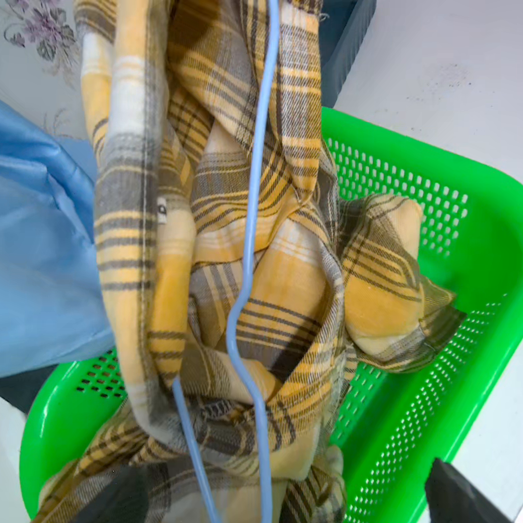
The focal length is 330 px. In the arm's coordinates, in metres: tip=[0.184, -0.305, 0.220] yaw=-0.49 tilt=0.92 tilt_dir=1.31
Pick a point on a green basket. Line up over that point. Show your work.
Green basket: pixel (488, 238)
Spot straight below the gripper: (359, 462)
Gap right in the picture ≈ 0.113 m
Gap up in the picture ≈ 0.142 m
Picture right, in the arm's axes = (cos(yaw), sin(yaw)) = (cos(-0.49), sin(-0.49)) = (0.882, -0.471)
Picture up, in the arm's axes = (-sin(yaw), cos(yaw)) = (0.471, 0.882)
Move = gap right × picture right + gap up × picture up = 0.113 × (0.882, -0.471) + 0.142 × (0.471, 0.882) = (0.167, 0.072) m
Goal = tip + move = (0.184, -0.305) + (0.167, 0.072) = (0.351, -0.233) m
Length of the move = √(0.167² + 0.072²) = 0.182 m
Lined up already (within 0.02 m)? 0.182 ≥ 0.02, so no
